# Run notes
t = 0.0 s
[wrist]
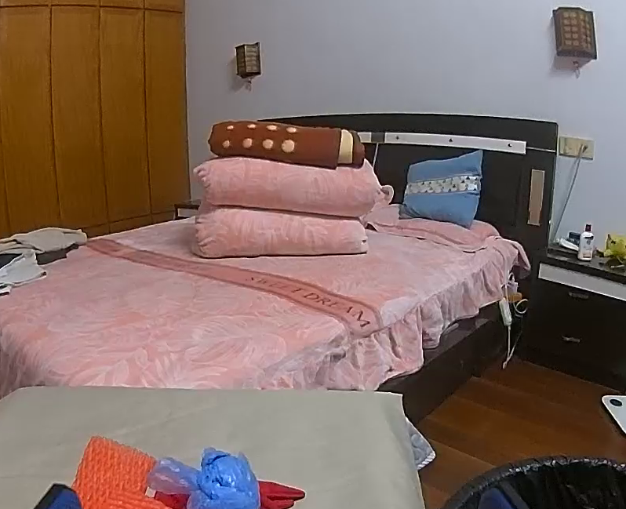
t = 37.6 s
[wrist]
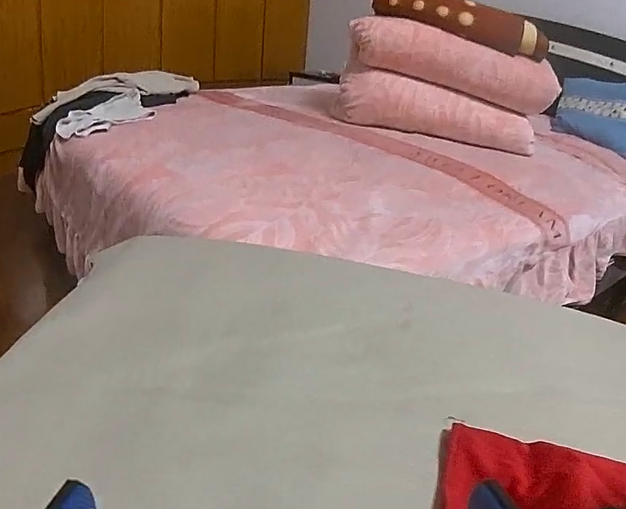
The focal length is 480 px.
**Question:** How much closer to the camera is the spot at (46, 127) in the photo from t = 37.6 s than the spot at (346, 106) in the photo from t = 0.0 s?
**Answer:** 4.8 feet

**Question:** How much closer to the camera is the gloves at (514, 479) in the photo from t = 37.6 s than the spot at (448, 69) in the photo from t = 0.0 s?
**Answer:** 6.9 feet

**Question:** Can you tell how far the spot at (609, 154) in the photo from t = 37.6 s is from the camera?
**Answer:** 5.2 feet

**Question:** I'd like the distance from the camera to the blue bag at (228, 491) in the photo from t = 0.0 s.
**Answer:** 1.2 feet

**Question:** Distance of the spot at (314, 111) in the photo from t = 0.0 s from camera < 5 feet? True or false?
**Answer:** false

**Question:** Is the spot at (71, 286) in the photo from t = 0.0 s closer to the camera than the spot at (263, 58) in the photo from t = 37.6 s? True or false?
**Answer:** true

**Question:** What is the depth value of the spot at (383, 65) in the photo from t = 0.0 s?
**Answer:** 8.4 feet

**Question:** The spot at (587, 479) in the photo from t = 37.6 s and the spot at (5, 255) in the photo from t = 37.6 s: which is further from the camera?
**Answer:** the spot at (5, 255) in the photo from t = 37.6 s

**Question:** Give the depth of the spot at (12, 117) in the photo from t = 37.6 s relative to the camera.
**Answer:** 7.9 feet

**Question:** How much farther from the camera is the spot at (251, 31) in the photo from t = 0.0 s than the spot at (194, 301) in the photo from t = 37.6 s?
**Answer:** 9.2 feet

